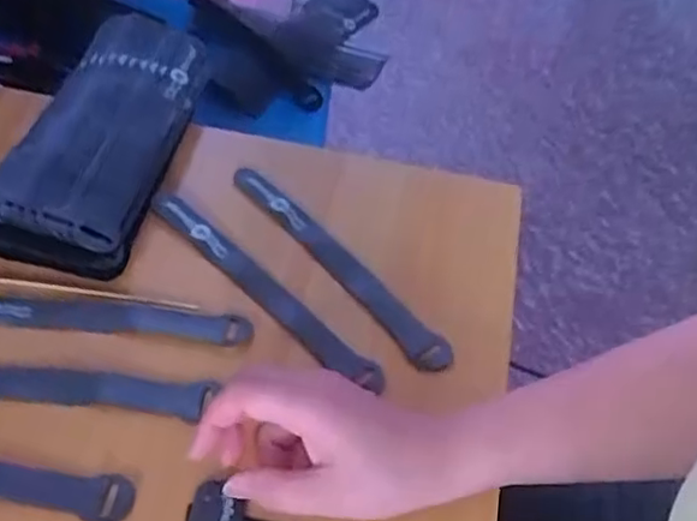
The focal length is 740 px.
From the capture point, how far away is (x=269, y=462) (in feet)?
1.269

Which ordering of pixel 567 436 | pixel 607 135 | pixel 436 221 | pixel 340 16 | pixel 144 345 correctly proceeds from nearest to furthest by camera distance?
1. pixel 567 436
2. pixel 144 345
3. pixel 436 221
4. pixel 340 16
5. pixel 607 135

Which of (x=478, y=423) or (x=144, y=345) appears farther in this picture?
(x=144, y=345)

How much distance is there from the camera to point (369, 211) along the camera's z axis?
602mm

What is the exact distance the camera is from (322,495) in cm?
35.6

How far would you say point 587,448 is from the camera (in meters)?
0.375

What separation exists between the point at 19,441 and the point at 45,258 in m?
0.117

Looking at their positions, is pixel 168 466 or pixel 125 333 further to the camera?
pixel 125 333

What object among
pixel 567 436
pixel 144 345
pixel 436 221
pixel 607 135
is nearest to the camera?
pixel 567 436

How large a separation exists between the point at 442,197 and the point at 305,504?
29.8cm

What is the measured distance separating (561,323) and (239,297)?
795 millimetres

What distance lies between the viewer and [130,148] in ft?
1.641

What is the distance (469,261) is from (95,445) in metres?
0.345

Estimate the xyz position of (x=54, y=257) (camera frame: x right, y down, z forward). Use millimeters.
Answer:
(-181, -2, 457)

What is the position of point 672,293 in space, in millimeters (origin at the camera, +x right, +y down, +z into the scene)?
(559, 57, 1285)

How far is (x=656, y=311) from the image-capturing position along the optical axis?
1234 millimetres

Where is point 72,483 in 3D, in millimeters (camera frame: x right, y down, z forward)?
(-144, 116, 386)

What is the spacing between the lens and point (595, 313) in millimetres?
1181

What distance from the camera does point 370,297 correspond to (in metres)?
0.464

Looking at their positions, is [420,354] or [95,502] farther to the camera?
[420,354]

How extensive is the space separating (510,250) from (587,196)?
0.783m

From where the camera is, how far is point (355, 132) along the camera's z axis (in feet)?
4.442

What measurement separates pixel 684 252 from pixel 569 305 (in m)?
0.363
